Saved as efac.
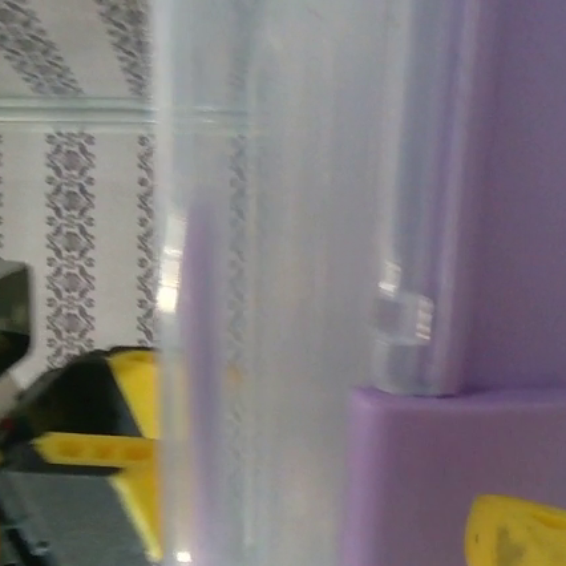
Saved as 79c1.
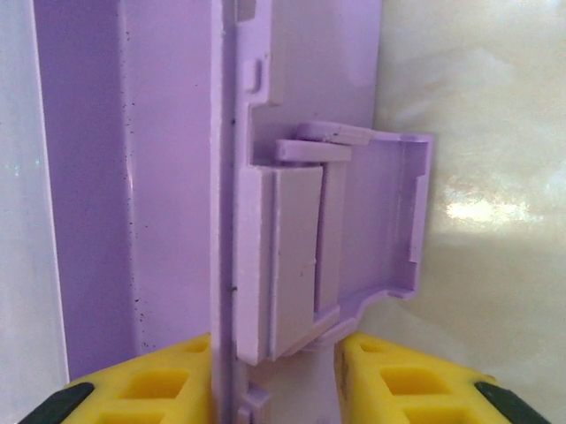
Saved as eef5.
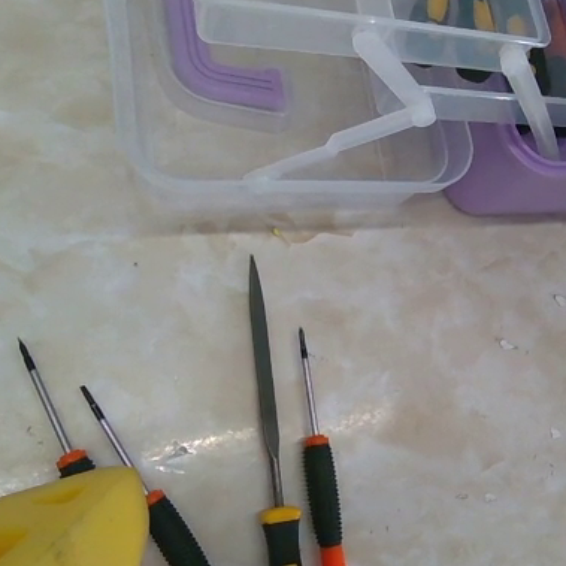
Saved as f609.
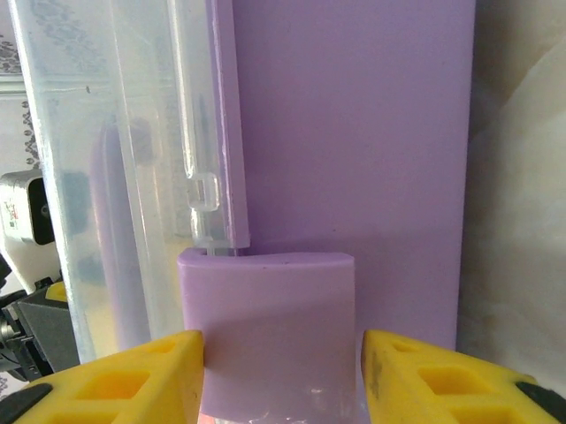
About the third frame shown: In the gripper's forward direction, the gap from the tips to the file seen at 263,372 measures 152 mm.
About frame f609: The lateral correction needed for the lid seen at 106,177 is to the left.
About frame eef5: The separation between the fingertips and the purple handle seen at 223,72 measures 261 mm.
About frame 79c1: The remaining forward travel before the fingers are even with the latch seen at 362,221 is 7 mm.
